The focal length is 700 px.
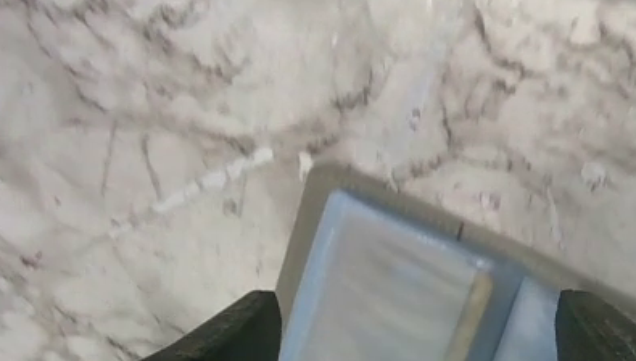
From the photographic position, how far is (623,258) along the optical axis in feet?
0.628

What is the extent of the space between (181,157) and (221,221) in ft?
0.101

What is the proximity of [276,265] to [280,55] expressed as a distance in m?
0.075

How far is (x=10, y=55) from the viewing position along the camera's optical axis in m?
0.338

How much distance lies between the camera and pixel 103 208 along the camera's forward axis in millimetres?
310

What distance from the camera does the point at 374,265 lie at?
0.238m

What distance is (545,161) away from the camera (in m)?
0.204

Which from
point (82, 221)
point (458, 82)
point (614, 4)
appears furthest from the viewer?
point (82, 221)

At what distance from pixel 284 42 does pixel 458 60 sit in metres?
0.067

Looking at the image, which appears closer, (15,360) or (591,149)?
(591,149)

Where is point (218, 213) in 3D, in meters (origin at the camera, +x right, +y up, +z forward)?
(-0.036, -0.013, 0.276)

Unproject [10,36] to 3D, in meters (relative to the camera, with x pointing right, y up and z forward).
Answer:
(-0.131, 0.062, 0.337)

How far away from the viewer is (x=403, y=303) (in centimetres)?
23.1

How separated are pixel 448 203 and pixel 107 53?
6.31 inches

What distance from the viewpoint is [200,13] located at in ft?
0.908

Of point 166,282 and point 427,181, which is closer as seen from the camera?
point 427,181

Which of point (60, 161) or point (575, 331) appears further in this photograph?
point (60, 161)

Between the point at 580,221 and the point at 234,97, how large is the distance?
0.135 m

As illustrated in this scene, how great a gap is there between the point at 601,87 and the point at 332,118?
0.303ft

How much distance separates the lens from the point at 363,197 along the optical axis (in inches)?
9.45

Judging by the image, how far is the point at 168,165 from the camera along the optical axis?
0.289 metres

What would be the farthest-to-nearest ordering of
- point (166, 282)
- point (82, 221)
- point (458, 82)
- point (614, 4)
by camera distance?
point (82, 221) > point (166, 282) > point (458, 82) > point (614, 4)

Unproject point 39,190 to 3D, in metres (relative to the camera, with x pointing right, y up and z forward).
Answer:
(-0.119, -0.005, 0.332)
